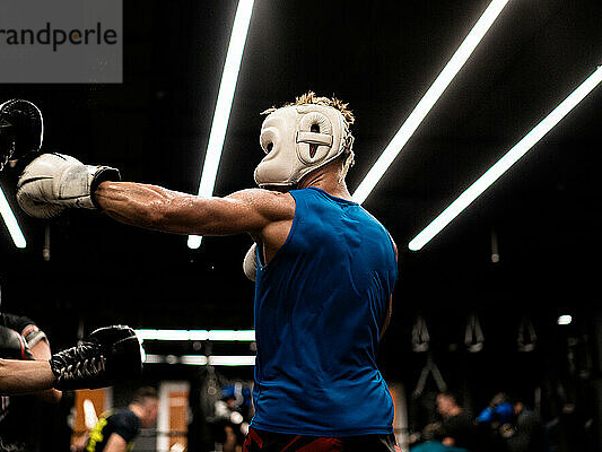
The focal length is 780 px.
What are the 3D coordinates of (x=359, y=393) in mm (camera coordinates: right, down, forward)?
(145, 414, 1939)

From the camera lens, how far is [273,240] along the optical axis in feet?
6.48

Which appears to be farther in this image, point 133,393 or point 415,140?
point 133,393

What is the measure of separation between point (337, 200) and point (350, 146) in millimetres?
319

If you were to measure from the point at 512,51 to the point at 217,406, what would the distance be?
6107mm

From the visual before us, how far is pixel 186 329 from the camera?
14.0m

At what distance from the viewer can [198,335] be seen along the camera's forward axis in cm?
1438

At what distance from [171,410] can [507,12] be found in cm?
1433

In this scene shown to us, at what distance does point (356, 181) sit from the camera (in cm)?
725

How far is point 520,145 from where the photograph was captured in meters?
6.34

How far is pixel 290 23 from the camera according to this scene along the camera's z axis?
485 cm

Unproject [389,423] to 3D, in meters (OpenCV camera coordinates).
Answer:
(0.22, 0.50, 1.98)

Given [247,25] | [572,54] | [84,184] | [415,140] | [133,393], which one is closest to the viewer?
[84,184]

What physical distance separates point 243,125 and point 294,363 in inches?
181

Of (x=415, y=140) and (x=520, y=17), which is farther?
(x=415, y=140)

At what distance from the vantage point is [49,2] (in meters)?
4.53

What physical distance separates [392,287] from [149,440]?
16.4 meters

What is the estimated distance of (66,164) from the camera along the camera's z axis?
195 cm

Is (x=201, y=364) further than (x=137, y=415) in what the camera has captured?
Yes

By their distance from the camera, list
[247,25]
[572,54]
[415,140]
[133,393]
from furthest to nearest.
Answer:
[133,393] > [415,140] > [572,54] > [247,25]

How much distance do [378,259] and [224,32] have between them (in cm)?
319

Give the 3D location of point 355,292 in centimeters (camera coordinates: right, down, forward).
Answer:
(14, 17, 201)

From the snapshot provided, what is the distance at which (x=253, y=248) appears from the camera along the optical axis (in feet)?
7.46
